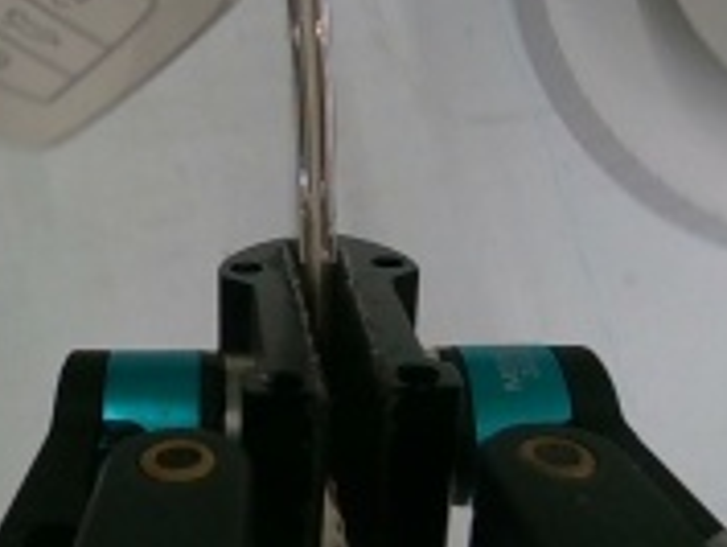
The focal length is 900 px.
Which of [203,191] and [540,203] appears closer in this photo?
[203,191]

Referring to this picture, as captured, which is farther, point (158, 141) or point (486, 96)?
point (486, 96)

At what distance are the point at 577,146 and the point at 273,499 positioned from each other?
0.230 meters

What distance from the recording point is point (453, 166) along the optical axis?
0.268m

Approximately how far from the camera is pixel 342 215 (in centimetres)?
25.6

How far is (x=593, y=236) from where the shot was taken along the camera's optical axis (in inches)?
10.90

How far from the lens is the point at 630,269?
27.8 cm

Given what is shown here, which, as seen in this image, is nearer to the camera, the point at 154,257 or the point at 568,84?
the point at 154,257

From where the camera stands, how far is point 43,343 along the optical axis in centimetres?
22.8

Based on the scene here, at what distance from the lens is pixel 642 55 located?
276 millimetres

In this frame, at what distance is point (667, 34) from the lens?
0.917 ft

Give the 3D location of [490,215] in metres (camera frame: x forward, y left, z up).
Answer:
(0.269, -0.036, 0.017)

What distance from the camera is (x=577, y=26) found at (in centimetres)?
27.2

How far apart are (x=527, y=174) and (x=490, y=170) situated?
1.1 centimetres

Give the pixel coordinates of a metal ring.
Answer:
(301,55)

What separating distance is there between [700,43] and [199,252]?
0.526ft

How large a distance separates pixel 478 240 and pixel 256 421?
203mm

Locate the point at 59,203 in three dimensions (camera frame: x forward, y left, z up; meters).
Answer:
(0.235, 0.083, 0.019)
